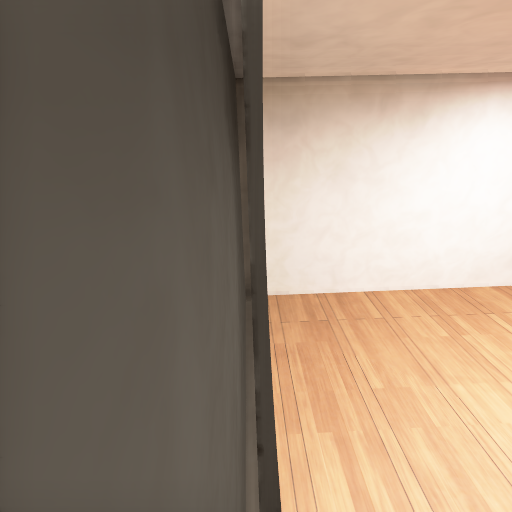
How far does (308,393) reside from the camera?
2886 mm

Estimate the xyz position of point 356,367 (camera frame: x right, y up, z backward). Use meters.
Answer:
(1.185, -1.315, -3.192)

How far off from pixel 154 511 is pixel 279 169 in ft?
12.842

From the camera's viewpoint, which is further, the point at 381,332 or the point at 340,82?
the point at 381,332

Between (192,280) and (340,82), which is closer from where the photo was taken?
(192,280)

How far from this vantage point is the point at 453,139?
3777 mm

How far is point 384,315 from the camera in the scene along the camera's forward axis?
4091 millimetres

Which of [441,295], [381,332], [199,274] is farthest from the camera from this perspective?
[441,295]

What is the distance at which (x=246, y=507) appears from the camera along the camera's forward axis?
2.011m

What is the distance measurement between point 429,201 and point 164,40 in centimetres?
471.0

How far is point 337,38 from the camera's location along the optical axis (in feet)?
6.883

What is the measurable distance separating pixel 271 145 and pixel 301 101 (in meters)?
0.652

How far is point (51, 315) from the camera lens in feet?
0.438

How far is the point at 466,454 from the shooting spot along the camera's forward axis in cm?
230.4

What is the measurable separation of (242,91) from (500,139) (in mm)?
3650

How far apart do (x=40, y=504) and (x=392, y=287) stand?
5237 millimetres

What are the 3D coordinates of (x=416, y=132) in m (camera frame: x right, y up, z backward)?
(2.208, 1.699, -3.724)

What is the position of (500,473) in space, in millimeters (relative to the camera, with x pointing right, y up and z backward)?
(1960, -1744, -2170)

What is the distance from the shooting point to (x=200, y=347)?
0.508 meters

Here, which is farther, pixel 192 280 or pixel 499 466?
pixel 499 466

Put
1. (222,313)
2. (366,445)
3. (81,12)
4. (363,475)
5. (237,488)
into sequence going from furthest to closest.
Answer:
(366,445) → (363,475) → (237,488) → (222,313) → (81,12)

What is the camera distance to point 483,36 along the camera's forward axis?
7.022 feet

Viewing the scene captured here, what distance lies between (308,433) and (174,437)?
2660mm
